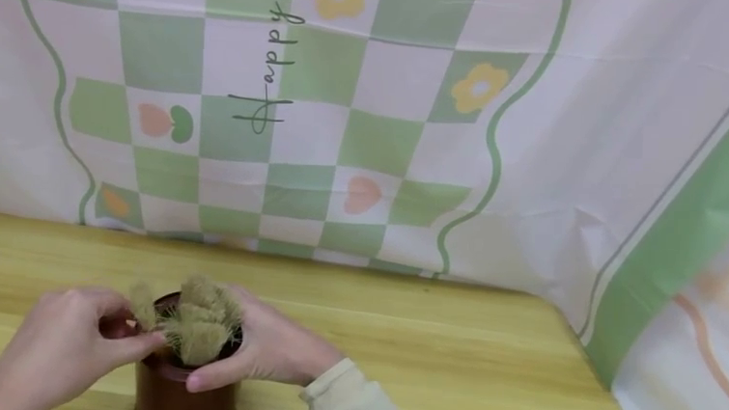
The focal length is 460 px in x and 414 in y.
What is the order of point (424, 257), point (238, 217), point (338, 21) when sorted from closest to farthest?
point (338, 21), point (238, 217), point (424, 257)

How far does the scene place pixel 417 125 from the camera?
537 millimetres

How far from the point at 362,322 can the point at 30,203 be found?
1.686 ft

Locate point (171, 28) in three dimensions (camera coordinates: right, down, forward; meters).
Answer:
(-0.191, -0.198, 0.431)

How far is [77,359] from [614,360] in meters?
0.613

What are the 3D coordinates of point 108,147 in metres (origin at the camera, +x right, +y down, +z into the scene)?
(-0.317, -0.081, 0.526)

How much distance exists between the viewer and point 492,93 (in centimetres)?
52.3

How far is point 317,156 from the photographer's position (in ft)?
1.833

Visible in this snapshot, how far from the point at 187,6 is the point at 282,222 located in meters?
0.319

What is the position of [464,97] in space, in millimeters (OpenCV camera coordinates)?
(103, -127, 519)

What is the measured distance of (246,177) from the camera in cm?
56.3

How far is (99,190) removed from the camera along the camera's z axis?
1.937ft

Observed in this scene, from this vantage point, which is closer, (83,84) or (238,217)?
(83,84)

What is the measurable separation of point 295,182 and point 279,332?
0.254 m

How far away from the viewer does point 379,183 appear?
59.7cm

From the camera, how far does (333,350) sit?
0.370 meters

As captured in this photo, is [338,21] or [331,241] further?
[331,241]

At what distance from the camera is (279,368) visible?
0.350 m

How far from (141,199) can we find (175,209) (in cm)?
4.9

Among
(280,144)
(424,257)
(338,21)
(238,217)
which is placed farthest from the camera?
(424,257)

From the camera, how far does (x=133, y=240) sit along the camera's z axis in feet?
2.074

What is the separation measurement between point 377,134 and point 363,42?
4.71 inches
